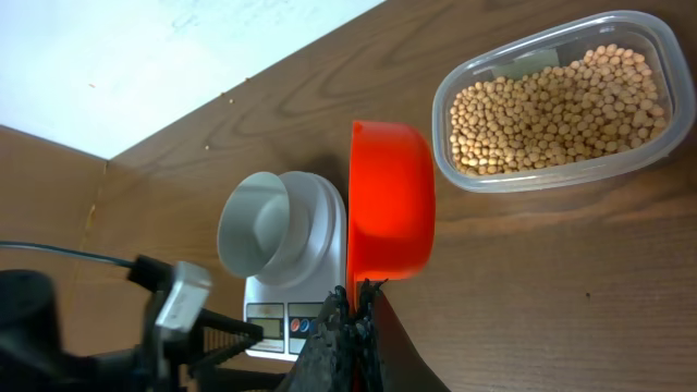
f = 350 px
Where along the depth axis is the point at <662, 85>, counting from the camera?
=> 22.5 cm.
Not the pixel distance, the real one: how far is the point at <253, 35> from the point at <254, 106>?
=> 11.5 cm.
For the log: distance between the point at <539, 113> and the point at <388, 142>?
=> 22.2 cm.
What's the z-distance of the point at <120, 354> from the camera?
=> 26.1 cm.
